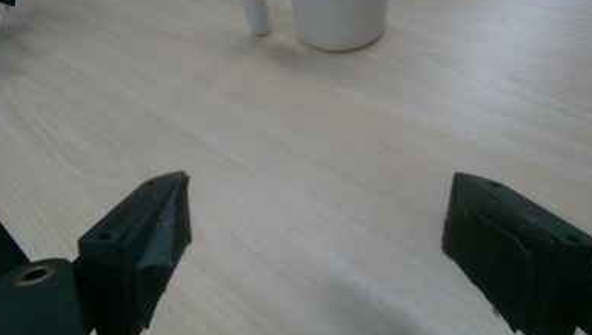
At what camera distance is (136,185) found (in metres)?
0.194

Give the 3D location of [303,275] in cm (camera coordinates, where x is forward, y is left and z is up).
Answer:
(15.1, -0.3, -4.9)

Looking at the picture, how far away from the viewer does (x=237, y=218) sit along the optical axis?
173 millimetres

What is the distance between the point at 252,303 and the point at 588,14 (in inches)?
11.88

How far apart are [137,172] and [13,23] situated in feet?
1.023

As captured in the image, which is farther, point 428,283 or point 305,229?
point 305,229

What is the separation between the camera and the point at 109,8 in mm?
351

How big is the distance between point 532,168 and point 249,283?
0.499 feet

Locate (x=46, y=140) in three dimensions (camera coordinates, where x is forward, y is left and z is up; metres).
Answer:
(0.228, 0.176, 0.019)

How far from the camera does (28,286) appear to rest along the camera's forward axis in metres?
0.056

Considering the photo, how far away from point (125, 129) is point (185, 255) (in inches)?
4.47

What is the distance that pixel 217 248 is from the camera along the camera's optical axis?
0.164 meters

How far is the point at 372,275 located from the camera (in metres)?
0.148

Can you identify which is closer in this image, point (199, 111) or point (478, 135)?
point (478, 135)

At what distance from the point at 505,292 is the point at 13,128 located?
0.313 meters

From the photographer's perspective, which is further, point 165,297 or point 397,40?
point 397,40

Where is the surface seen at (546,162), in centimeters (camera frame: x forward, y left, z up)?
(17.4, -12.8, 0.3)

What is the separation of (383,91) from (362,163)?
0.203 ft

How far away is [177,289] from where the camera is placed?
15.3cm

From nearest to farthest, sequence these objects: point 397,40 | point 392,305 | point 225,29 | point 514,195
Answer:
1. point 514,195
2. point 392,305
3. point 397,40
4. point 225,29

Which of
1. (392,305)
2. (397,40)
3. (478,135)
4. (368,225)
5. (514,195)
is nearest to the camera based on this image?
(514,195)

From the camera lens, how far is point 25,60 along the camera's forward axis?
0.302 meters

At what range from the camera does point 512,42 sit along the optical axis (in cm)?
23.6
